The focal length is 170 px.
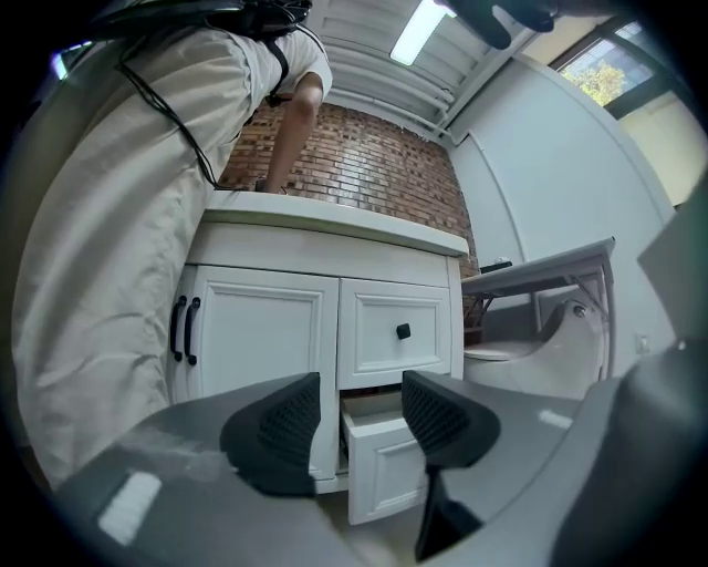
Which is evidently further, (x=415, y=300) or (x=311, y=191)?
(x=311, y=191)

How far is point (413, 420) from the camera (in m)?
0.076

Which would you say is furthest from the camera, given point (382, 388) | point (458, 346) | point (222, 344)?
point (458, 346)

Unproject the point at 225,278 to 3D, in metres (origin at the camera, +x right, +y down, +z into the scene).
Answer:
(-0.242, -0.013, 0.262)

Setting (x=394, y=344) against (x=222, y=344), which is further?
(x=394, y=344)

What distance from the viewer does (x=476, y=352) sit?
547 millimetres

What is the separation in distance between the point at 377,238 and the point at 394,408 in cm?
37.4

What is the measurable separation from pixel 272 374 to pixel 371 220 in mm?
348

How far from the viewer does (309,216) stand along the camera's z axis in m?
0.288

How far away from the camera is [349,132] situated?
39.26 inches

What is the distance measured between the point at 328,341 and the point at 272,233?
23.5 centimetres

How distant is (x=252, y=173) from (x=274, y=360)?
3.328 feet

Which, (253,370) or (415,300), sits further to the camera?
(415,300)

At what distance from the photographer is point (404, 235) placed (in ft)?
1.127

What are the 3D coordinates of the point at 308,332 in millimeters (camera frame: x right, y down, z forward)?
(-87, 86, 290)

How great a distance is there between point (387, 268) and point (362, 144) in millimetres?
1176

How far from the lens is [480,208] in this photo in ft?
3.383

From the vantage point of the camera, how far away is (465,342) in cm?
84.3

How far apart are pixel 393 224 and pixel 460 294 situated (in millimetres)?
260

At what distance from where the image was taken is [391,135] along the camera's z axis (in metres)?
1.110

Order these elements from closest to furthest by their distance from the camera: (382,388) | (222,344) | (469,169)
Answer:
(222,344) < (382,388) < (469,169)

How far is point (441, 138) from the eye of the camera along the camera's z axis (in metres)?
1.329

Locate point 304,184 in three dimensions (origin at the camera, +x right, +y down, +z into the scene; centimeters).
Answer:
(-28.5, -56.2, 82.3)
